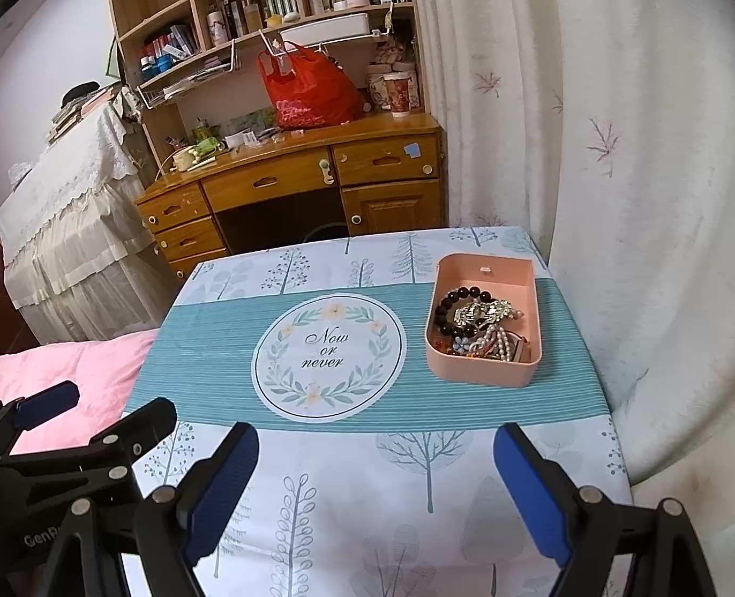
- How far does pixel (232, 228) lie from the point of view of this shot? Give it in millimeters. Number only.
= 1230
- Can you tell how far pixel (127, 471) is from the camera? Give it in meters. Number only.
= 0.071
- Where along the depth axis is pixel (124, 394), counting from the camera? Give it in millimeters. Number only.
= 571
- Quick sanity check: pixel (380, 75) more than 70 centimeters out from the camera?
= yes
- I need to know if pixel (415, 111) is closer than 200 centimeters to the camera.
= yes
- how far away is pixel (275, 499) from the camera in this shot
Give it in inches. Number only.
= 10.8
